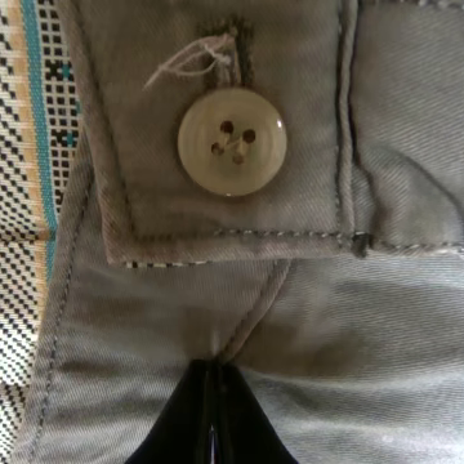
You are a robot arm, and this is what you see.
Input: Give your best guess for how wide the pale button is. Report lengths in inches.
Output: 0.7 inches
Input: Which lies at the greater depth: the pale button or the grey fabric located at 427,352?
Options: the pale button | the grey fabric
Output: the grey fabric
